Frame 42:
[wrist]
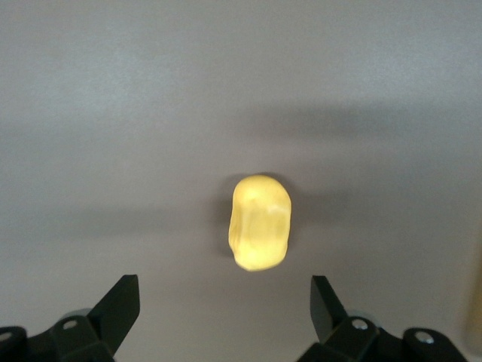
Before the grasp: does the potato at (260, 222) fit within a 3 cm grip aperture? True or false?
False
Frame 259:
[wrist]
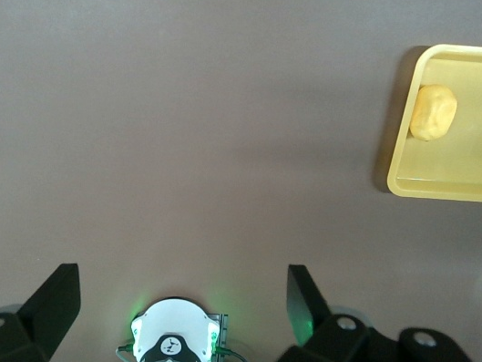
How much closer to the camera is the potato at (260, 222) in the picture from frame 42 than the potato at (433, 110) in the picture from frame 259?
31.3 cm
